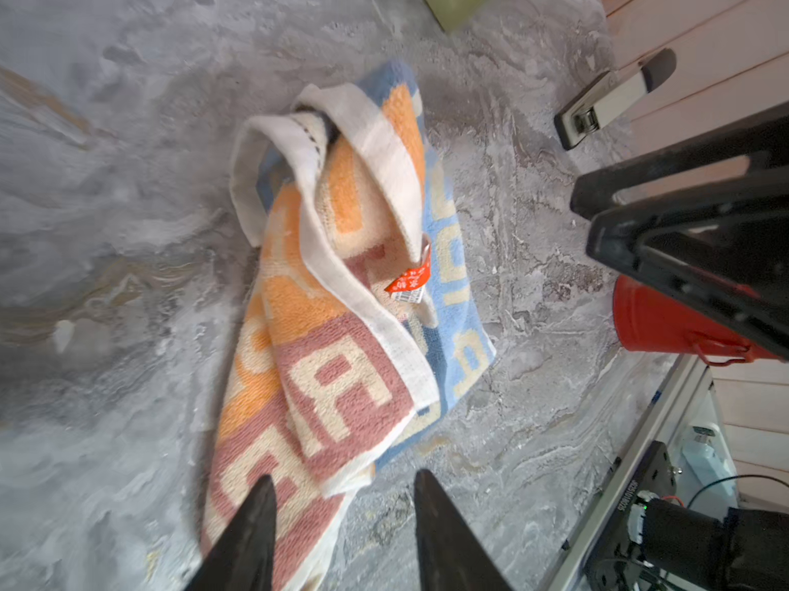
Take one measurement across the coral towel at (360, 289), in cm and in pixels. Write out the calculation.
Physical size ≈ 19.0 cm
Opposite edges: (342, 517), (378, 69)
Apparent size = √((378 - 342)² + (517 - 69)²) = 449 px
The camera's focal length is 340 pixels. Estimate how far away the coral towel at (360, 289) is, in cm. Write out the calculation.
Distance = focal length × physical size / apparent size = 340 × 19.0 / 449 = 14.4 cm
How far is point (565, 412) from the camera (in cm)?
33.1
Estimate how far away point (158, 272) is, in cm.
16.5
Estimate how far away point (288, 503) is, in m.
0.164
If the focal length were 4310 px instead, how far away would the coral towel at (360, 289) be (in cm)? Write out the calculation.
Distance = focal length × physical size / apparent size = 4310 × 19.0 / 449 = 182.4 cm
